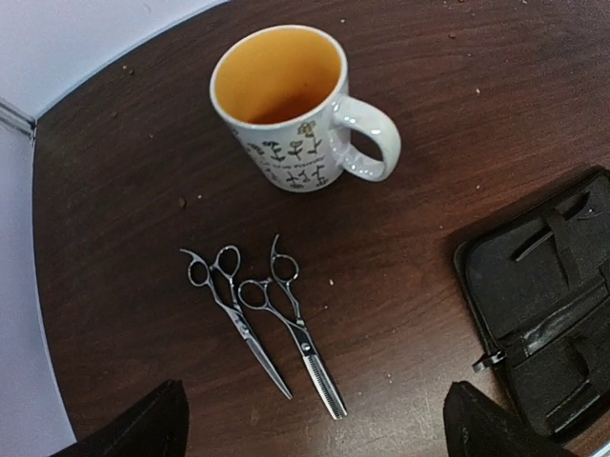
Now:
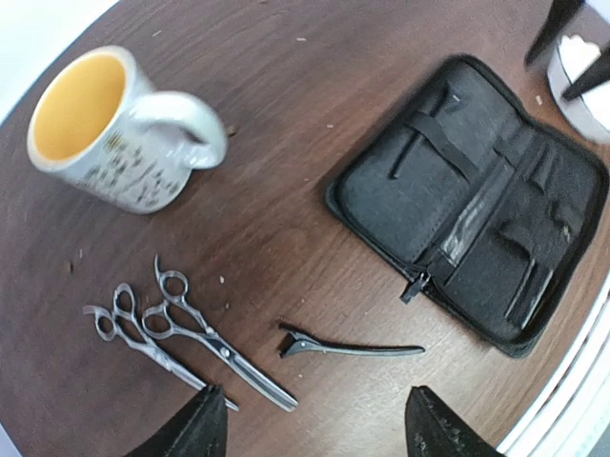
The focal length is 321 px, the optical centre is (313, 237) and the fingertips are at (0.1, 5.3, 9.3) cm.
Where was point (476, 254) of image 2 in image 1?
[547, 353]
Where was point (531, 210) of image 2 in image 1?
[605, 335]
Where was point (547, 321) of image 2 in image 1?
[575, 436]
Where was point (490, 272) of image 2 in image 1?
[551, 374]
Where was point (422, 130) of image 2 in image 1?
[553, 228]
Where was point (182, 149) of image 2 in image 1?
[348, 152]
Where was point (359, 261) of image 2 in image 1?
[455, 318]
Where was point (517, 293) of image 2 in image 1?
[563, 401]
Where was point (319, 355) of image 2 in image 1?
[384, 383]
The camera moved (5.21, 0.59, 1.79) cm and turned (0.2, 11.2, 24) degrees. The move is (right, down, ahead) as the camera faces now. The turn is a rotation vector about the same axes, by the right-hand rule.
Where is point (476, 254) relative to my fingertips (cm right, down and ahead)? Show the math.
In image 1: (547, 353)
Lens distortion: too large to triangulate
Depth ≈ 23.9 cm
Right of the camera ≈ 13.3 cm
Down from the camera ≈ 1.4 cm
From the fingertips = (right, down, depth) - fingertips = (13.3, 1.4, 23.9) - (0.1, 5.3, 9.3) = (13.2, -3.9, 14.6) cm
Would closing now pinch that exact spot? no
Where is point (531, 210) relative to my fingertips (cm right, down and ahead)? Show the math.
In image 1: (605, 335)
Lens distortion: too large to triangulate
Depth ≈ 23.8 cm
Right of the camera ≈ 19.2 cm
Down from the camera ≈ -2.4 cm
From the fingertips = (right, down, depth) - fingertips = (19.2, -2.4, 23.8) - (0.1, 5.3, 9.3) = (19.1, -7.7, 14.5) cm
Would closing now pinch that exact spot? no
